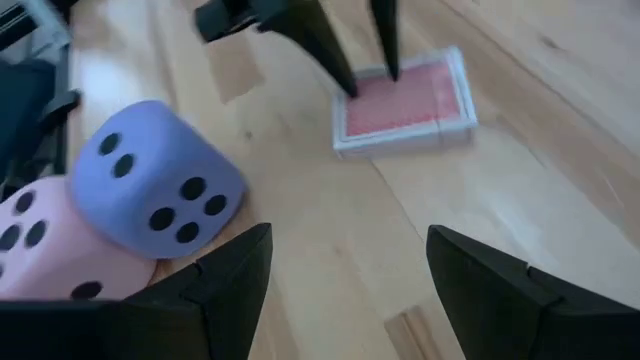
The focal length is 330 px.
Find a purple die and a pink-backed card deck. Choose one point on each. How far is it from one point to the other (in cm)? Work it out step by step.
Purple die: at (158, 188), depth ~ 18.6 cm
Pink-backed card deck: at (412, 113), depth ~ 22.5 cm
Offset in the image plane ~ 16.5 cm
Depth offset = 22.5 - 18.6 = 3.9 cm
Distance = sqrt(offset in the image plane**2 + depth offset**2) = sqrt(16.5**2 + 3.9**2) = 17.0 cm
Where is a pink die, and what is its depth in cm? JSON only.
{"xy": [61, 263], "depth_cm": 18.6}
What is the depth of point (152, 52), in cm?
38.7
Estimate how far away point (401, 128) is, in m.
0.222
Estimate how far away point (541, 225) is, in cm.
17.8
